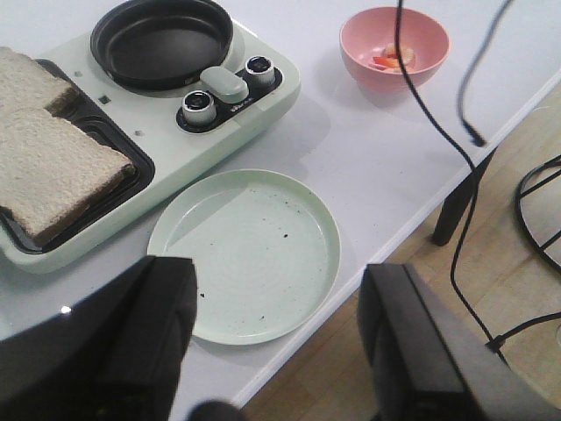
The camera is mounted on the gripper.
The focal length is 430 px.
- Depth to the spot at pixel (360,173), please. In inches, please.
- Approximately 19 in
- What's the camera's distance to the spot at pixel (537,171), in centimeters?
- Approximately 144 cm
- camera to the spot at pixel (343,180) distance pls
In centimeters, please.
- Approximately 48 cm
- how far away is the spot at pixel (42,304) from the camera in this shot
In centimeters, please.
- Approximately 40 cm
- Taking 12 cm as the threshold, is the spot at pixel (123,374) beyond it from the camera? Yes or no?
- No
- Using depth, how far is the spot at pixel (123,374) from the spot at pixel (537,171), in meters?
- Approximately 1.63 m
